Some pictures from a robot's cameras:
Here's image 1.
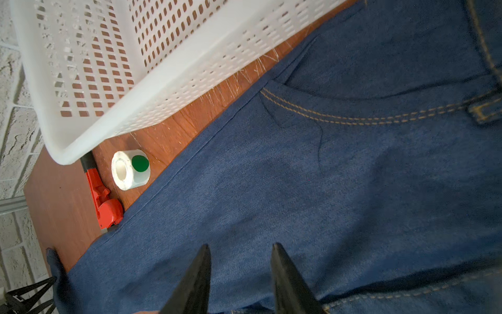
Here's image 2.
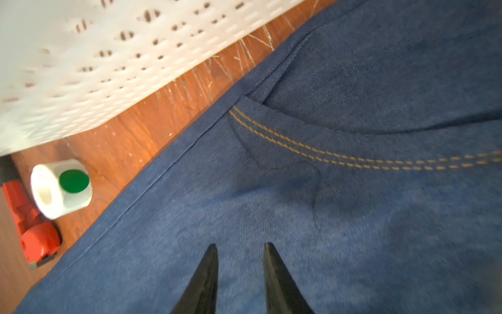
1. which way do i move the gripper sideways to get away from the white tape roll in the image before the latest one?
Right
